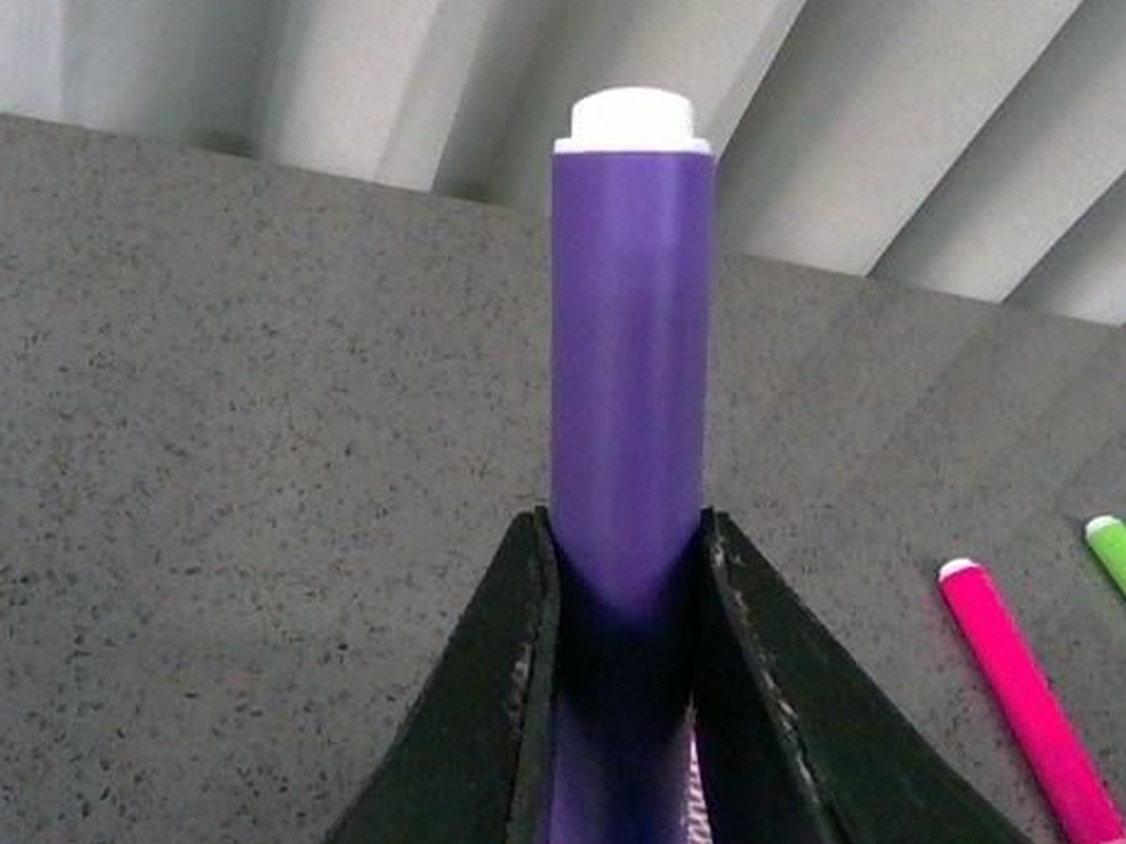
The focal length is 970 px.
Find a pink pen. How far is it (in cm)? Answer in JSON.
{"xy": [1085, 808], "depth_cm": 28.8}
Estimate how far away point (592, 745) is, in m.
0.091
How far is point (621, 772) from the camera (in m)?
0.090
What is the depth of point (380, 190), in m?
0.414
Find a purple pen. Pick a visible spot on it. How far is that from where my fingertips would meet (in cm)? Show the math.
Where the fingertips would meet: pixel (610, 552), depth ~ 10.2 cm
Purple pen: pixel (631, 173), depth ~ 8.3 cm
Forward = object depth - fingertip depth = 8.3 - 10.2 = -1.9 cm
Right of the fingertips ~ 0.0 cm
Down from the fingertips ~ -3.6 cm
Straight-line distance = sqrt(forward**2 + right**2 + down**2) = sqrt((-1.9)**2 + 0.0**2 + (-3.6)**2) = 4.1 cm
